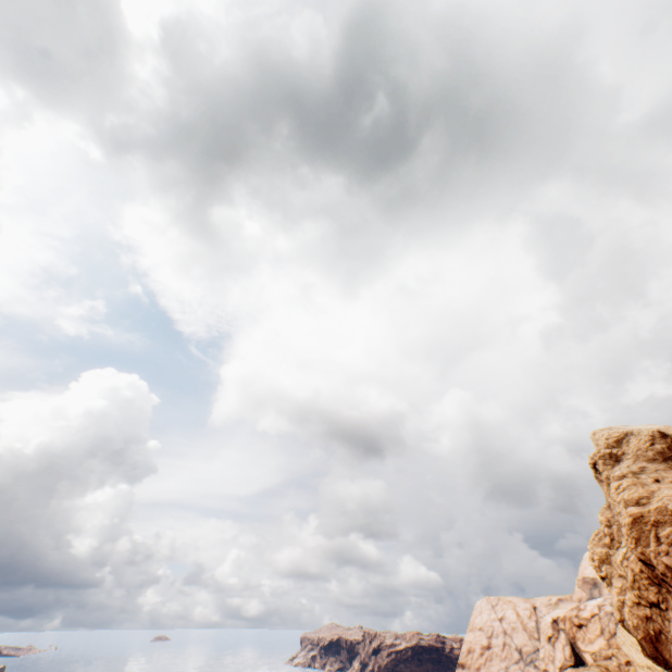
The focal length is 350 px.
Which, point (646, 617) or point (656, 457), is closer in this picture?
point (646, 617)

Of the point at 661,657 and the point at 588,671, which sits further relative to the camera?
the point at 588,671

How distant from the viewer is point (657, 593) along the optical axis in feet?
83.4

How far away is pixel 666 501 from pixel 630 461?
1193 centimetres

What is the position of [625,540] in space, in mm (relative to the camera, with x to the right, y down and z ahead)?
(23303, 16356, 27277)

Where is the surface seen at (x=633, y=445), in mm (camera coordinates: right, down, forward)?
(32813, 12016, 37316)

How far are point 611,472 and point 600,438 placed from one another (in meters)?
4.53

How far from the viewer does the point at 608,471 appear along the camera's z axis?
38.1m

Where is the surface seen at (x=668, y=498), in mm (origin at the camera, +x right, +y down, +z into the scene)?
(25932, 12628, 26414)

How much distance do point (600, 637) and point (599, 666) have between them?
1037 cm

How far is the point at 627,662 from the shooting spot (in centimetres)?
6900

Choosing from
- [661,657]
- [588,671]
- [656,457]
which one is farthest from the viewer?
[588,671]

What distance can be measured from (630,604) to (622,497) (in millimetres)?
8666

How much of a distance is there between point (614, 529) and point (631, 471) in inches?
295

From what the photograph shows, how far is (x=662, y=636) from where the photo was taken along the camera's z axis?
2491 centimetres

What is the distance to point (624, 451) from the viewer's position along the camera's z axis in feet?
124

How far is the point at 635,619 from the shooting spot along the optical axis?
2650cm

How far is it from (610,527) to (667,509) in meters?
7.70

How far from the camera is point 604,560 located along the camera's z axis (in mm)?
31566

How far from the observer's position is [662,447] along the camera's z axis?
115 ft

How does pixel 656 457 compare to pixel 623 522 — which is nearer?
pixel 623 522

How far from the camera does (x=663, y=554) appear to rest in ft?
81.8

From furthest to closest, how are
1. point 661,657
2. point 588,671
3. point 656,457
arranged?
point 588,671
point 656,457
point 661,657
